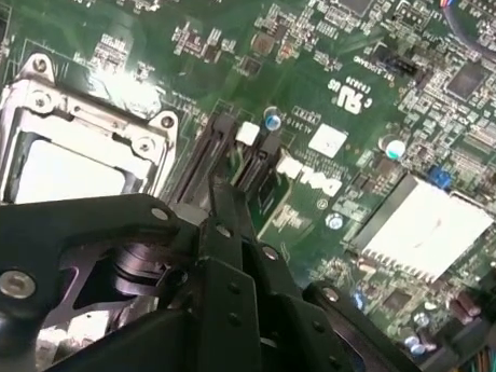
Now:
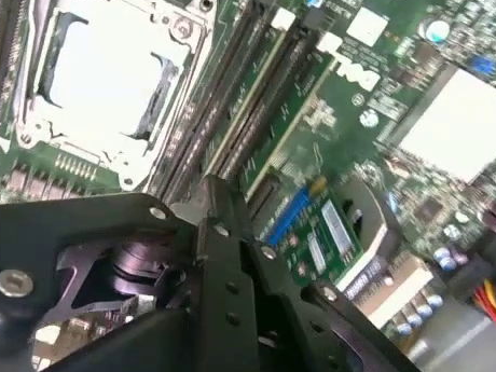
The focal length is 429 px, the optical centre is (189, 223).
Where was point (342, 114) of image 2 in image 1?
[307, 217]
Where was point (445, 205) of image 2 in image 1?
[414, 295]
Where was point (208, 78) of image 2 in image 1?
[174, 185]
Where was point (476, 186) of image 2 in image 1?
[442, 279]
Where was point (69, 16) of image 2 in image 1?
[32, 135]
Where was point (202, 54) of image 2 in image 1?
[166, 165]
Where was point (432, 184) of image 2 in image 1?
[400, 278]
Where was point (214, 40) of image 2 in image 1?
[177, 152]
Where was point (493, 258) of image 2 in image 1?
[460, 347]
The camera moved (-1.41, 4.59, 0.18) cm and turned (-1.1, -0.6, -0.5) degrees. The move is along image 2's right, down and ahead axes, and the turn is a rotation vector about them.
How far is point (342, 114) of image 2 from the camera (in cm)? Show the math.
Same point in image 1: (307, 217)
Lens distortion: small
Corrected for the turn = (307, 217) rotated by (1.1, 0.6, 0.5) degrees = (312, 210)
Disparity in y = 210 - 114 = 96 px
Pixels from centre = 210 - 223 = -13 px
Depth = (focal length * move down - pixels from centre * move ahead) / disparity = (429 * 4.59 - (-13) * 0.18) / 96 = (1969.11 - (-2.34)) / 96 = 1971.45 / 96 = 20.5 cm
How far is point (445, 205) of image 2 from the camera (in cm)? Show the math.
Same point in image 1: (414, 295)
Lens distortion: small
Corrected for the turn = (414, 295) rotated by (1.1, 0.6, 0.5) degrees = (418, 289)
Disparity in y = 289 - 205 = 84 px
Pixels from centre = 289 - 223 = 66 px
Depth = (focal length * move down - pixels from centre * move ahead) / disparity = (429 * 4.59 - 66 * 0.18) / 84 = (1969.11 - 11.88) / 84 = 1957.23 / 84 = 23.3 cm
